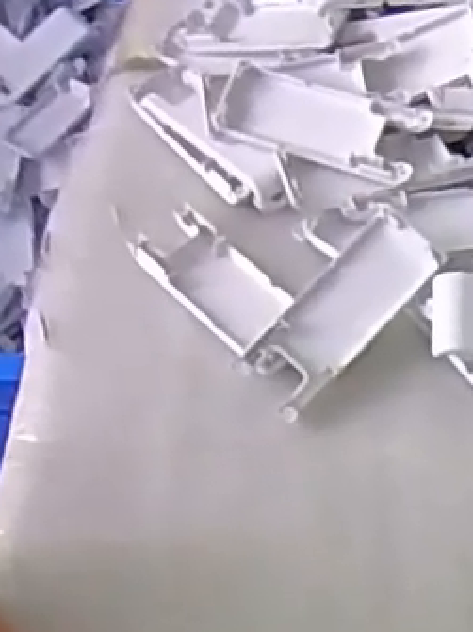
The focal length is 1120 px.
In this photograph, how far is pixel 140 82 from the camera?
2.062 feet

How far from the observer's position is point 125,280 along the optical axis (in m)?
0.549

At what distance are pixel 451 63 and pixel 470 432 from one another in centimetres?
20.0

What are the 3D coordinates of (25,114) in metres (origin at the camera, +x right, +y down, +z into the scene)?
(-0.163, -0.156, 0.886)

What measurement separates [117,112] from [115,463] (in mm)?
214

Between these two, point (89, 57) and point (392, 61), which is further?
point (89, 57)

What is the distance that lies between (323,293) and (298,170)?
0.080 metres

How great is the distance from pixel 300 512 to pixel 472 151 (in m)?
0.204

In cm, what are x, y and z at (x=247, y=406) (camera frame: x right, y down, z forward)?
(0.5, 4.1, 50.3)

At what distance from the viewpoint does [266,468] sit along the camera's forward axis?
0.488m

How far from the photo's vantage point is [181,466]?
0.494 metres

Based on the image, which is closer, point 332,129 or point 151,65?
point 332,129

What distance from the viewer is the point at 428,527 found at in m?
0.461

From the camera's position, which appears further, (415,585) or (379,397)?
(379,397)

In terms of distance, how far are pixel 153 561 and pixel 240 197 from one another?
7.75 inches

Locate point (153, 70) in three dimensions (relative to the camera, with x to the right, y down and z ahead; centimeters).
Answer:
(-4.6, -13.8, 63.6)

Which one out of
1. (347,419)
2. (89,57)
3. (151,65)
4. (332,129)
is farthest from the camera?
(89,57)

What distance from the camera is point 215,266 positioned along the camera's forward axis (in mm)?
548

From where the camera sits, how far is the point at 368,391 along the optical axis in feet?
1.657

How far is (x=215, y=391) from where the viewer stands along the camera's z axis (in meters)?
0.509

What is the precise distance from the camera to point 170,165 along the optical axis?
59.0 cm

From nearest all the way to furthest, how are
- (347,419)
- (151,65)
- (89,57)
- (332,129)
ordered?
1. (347,419)
2. (332,129)
3. (151,65)
4. (89,57)

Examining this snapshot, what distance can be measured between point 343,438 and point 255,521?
0.182 feet
